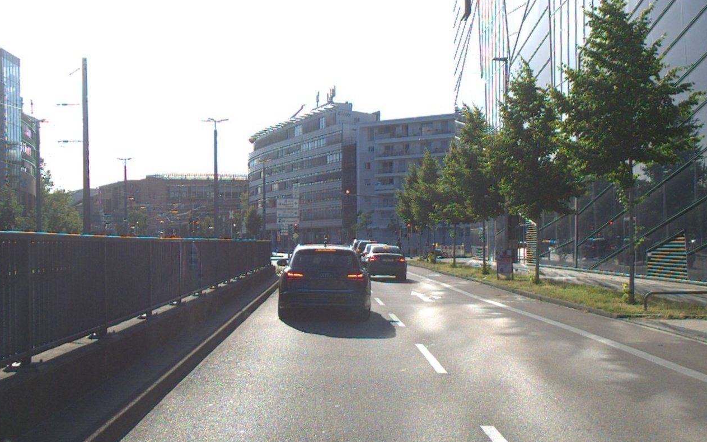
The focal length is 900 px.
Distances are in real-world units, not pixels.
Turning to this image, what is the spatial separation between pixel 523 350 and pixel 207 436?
20.9 feet

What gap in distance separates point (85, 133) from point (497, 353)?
32.1m

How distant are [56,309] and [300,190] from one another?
71.1 metres

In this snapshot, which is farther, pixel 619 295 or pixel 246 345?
pixel 619 295

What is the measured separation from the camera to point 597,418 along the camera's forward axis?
300 inches

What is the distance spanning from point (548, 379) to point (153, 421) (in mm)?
4406

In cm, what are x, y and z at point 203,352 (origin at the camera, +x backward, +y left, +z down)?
(-1118, 187, 156)

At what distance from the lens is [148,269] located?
1169 cm

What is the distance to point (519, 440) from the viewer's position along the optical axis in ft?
22.0

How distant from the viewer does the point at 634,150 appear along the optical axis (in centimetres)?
2165

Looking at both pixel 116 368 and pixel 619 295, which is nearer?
pixel 116 368

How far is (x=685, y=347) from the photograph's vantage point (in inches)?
498

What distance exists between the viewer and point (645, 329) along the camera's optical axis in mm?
15164

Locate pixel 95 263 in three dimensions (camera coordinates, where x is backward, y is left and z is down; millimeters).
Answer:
(-8976, 2574, 400)

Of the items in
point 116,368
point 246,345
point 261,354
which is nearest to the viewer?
point 116,368

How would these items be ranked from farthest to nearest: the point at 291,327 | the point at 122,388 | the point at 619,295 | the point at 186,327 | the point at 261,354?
1. the point at 619,295
2. the point at 291,327
3. the point at 186,327
4. the point at 261,354
5. the point at 122,388

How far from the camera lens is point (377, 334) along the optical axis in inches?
537

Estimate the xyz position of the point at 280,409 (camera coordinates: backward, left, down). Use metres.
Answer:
(-7.74, 0.63, 1.55)

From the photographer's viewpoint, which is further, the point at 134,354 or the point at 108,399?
the point at 134,354

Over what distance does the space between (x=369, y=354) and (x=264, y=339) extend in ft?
6.64

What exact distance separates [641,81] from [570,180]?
10549 millimetres

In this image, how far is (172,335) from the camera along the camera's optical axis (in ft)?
38.8

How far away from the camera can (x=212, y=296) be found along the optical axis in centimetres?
1671
